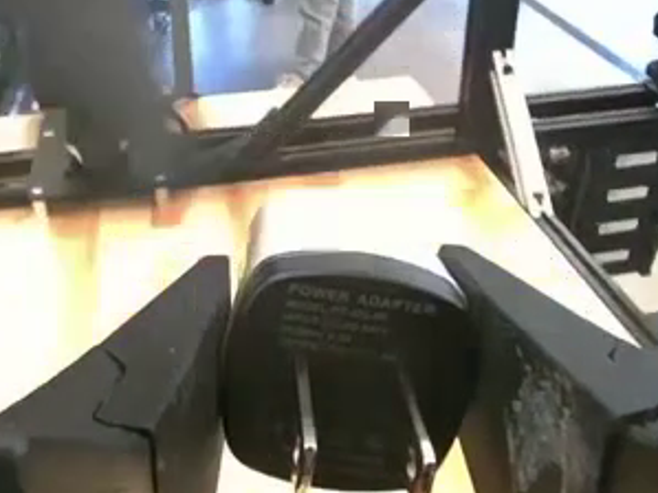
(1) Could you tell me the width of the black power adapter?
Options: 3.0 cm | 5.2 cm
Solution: 3.0 cm
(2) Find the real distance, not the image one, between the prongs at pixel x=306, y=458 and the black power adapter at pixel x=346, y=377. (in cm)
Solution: 1.1 cm.
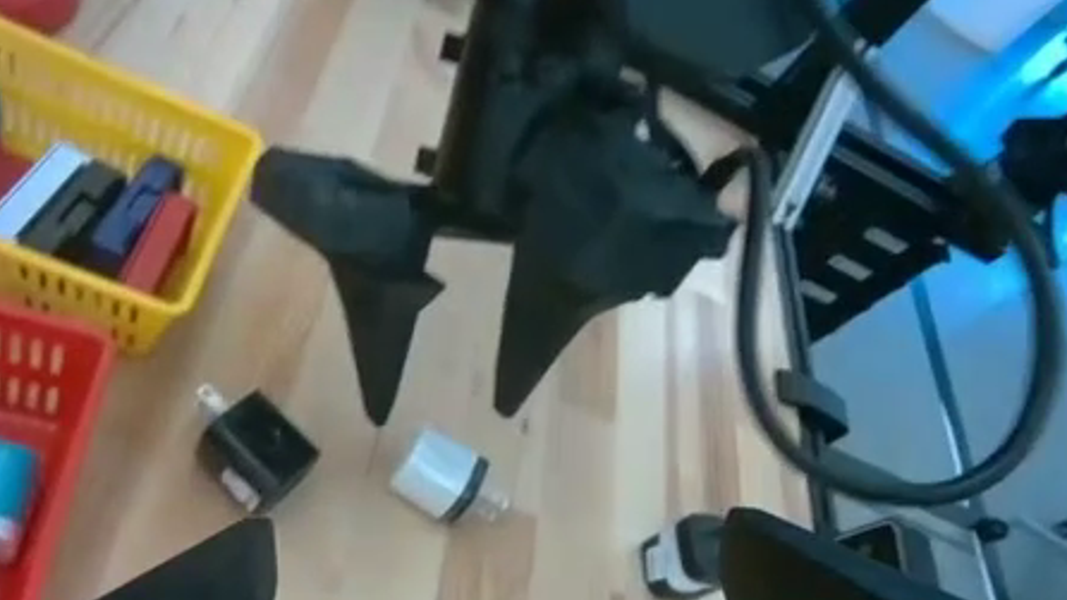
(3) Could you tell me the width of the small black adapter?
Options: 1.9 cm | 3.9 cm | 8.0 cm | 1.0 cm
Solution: 3.9 cm
